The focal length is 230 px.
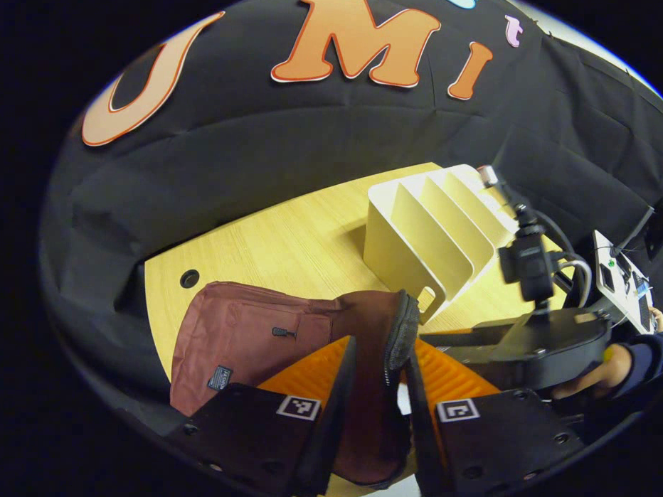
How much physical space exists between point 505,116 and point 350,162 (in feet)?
2.768

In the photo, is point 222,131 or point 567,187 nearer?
point 222,131

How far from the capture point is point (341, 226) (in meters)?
0.566

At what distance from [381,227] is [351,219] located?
0.741 feet

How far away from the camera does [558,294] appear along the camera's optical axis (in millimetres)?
398

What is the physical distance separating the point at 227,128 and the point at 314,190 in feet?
1.151

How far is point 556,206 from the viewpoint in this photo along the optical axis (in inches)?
29.29

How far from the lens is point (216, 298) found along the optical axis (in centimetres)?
31.6

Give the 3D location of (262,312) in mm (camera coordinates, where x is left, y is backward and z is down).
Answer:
(108, -326, 108)

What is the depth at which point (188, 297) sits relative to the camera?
0.403m

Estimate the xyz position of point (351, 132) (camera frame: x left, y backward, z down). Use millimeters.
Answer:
(-36, -495, -324)

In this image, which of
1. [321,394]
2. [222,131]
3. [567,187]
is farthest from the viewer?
[567,187]

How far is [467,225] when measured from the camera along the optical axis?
0.383 meters

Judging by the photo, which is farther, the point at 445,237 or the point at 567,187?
the point at 567,187

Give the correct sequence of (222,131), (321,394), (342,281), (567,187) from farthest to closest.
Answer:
(567,187)
(342,281)
(222,131)
(321,394)

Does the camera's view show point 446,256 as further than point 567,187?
No

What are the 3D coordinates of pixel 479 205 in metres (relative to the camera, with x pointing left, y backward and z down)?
(-0.336, -0.437, -0.117)

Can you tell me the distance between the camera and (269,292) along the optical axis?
0.333m

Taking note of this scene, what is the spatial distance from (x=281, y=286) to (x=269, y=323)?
13.1cm

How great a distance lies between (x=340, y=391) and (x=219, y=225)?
22.37 inches

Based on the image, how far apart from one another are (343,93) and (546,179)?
1097mm

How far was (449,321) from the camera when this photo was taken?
0.394m

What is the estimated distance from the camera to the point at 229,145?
36.4cm
